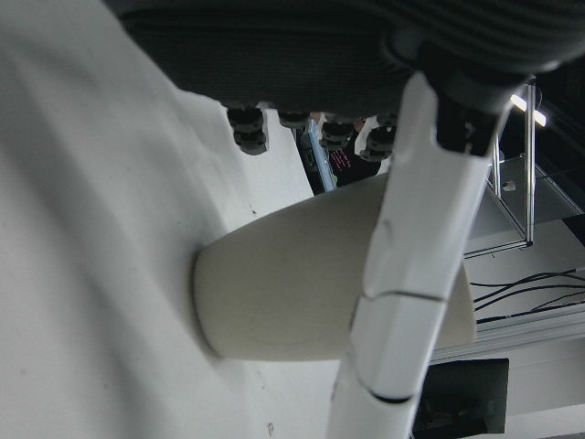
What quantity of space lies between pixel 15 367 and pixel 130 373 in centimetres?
4.1

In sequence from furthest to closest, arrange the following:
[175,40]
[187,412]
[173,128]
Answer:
[173,128], [187,412], [175,40]

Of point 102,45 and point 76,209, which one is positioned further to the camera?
point 102,45

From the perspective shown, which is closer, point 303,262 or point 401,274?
point 401,274

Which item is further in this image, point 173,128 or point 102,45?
point 173,128

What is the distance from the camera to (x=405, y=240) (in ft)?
0.27

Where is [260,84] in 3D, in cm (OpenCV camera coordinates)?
(-0.7, -2.8, 8.8)

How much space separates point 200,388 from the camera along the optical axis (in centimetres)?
16.5

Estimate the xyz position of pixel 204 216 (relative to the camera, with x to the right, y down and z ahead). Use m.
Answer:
(-0.045, -0.001, 0.210)

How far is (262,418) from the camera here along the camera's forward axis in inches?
8.73

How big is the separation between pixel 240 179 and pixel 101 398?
0.632 ft

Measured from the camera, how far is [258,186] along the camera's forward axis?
0.33 m

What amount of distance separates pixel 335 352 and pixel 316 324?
0.054 feet

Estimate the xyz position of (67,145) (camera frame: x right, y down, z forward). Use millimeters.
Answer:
(-66, -21, 123)

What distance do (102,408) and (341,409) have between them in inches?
2.49

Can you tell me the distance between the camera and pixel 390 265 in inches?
3.31

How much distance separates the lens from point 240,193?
0.28 metres

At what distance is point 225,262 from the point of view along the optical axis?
17.3cm

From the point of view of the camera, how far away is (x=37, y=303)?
99 millimetres

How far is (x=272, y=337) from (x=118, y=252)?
2.57 inches

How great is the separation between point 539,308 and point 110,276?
91.5cm

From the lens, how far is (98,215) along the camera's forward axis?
129mm

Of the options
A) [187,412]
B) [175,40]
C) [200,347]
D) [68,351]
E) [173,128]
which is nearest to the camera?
[175,40]
